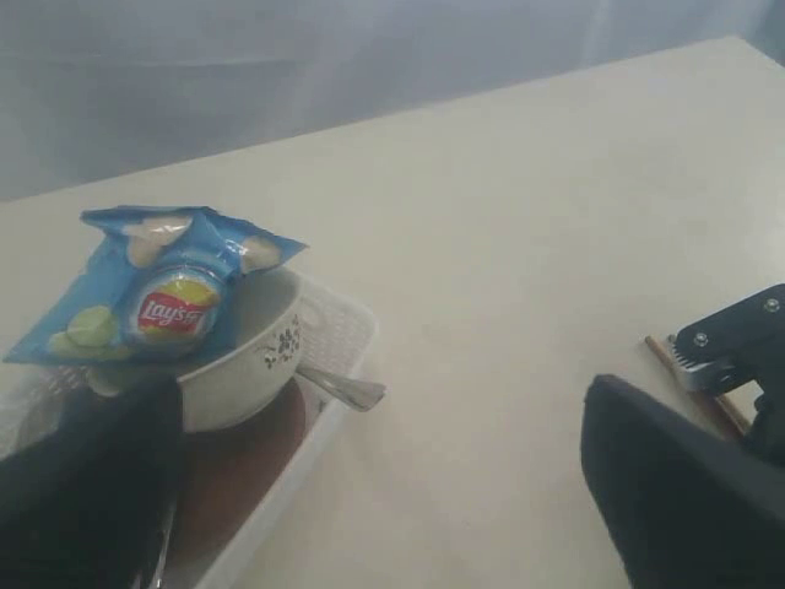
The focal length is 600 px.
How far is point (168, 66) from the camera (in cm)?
65.2
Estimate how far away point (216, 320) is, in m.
0.356
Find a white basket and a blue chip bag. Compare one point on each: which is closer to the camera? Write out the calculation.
White basket: pixel (339, 328), depth ~ 47.7 cm
Blue chip bag: pixel (151, 297), depth ~ 32.0 cm
Comparison: 32.0 < 47.7
Closer: blue chip bag
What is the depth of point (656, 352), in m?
0.491
